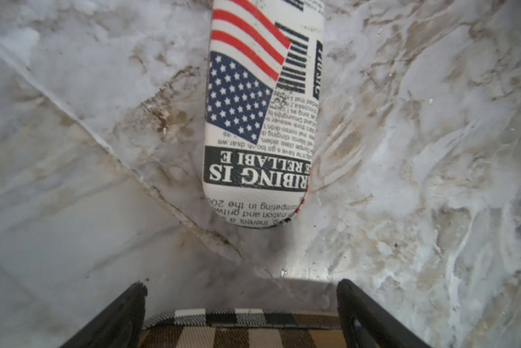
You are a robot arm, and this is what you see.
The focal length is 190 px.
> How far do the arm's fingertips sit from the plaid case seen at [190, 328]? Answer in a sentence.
The Euclidean distance from the gripper fingertips to the plaid case seen at [190, 328] is 3.7 centimeters.
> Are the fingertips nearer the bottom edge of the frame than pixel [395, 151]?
Yes.
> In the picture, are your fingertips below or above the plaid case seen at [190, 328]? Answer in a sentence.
The fingertips appear above the plaid case seen at [190, 328] in the picture.
